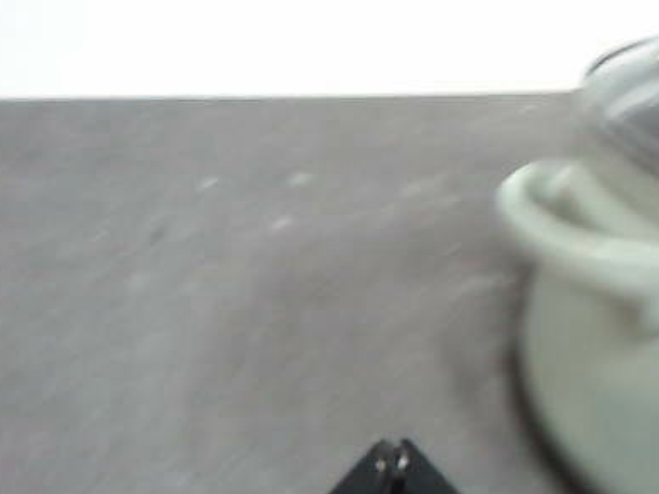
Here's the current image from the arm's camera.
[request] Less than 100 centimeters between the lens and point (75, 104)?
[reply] Yes.
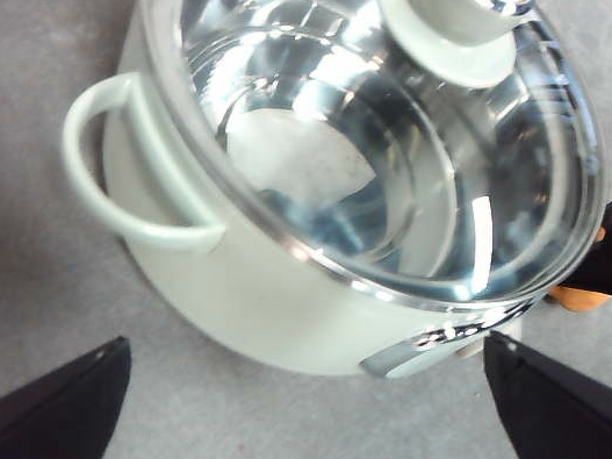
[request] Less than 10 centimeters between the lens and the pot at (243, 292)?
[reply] No.
